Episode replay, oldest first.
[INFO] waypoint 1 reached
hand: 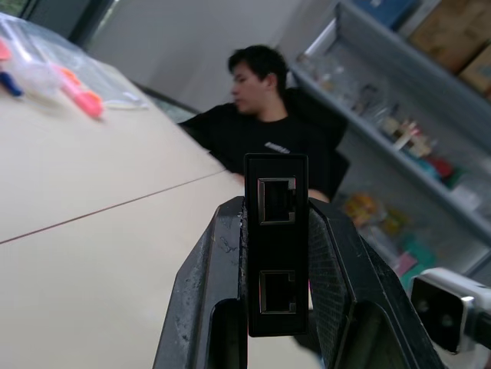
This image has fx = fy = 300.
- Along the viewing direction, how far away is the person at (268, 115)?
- 37.5 inches.
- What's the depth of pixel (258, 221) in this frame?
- 3.6 inches.
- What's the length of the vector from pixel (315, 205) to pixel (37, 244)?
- 8.7 inches.
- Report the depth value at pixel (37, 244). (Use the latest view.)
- 8.7 inches.
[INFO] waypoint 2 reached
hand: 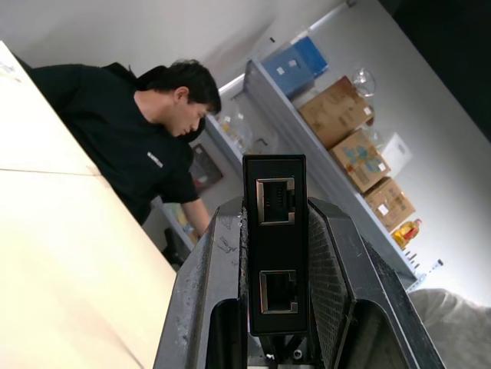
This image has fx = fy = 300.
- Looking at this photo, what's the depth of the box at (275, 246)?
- 3.8 inches.
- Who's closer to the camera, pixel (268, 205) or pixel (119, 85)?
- Pixel (268, 205).
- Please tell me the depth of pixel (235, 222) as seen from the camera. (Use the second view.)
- 3.1 inches.
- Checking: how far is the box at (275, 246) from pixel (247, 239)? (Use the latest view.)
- 0.4 inches.
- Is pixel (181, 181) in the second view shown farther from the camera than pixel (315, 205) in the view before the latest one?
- Yes.
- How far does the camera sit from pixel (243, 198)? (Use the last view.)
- 3.8 inches.
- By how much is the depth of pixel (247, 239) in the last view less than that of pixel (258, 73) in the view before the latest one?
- 32.6 inches.
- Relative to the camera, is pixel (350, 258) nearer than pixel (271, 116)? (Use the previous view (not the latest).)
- Yes.
